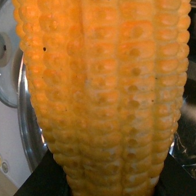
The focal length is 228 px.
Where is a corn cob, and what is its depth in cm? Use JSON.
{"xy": [100, 62], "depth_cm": 5.5}
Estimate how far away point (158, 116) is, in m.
0.061
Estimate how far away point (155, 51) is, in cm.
5.7
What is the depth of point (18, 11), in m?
0.062
